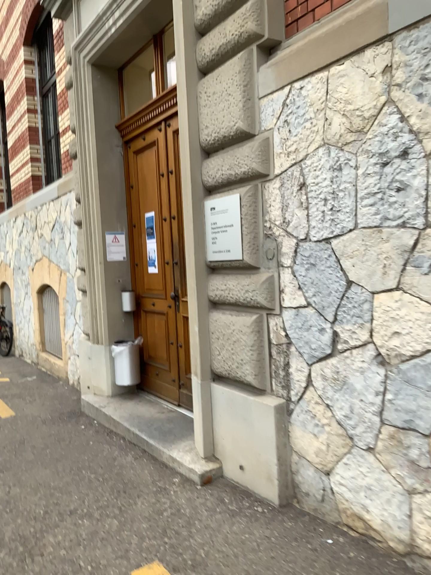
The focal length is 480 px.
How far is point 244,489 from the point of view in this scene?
303 centimetres

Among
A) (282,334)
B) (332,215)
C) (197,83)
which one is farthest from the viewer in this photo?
(197,83)

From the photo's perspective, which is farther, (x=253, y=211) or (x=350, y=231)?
(x=253, y=211)

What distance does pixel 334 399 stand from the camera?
2.47m

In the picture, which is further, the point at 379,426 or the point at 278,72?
the point at 278,72

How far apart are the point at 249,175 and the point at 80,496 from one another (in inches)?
92.4

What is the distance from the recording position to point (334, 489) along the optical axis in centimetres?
251

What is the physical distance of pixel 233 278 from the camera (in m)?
3.03

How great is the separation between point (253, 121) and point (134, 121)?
2.34 m

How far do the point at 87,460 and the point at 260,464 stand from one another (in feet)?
5.22

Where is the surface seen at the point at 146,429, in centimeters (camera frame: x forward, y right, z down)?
(403, -58, 125)

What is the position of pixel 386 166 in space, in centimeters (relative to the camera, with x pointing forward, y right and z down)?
(212, 76, -51)

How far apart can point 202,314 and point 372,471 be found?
1484mm

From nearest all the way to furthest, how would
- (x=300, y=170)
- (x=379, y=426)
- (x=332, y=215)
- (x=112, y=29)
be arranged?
(x=379, y=426)
(x=332, y=215)
(x=300, y=170)
(x=112, y=29)

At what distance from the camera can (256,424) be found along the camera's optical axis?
290 cm

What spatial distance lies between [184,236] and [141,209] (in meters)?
1.78

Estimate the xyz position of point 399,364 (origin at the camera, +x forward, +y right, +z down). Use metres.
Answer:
(2.13, 0.83, 0.37)

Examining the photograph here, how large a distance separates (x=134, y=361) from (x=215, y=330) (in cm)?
196

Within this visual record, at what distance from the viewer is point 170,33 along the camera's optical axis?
4.06 meters

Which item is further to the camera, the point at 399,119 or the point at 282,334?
the point at 282,334

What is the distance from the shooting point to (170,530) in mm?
2662

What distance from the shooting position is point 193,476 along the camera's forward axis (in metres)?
3.24

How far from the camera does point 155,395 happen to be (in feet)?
15.9
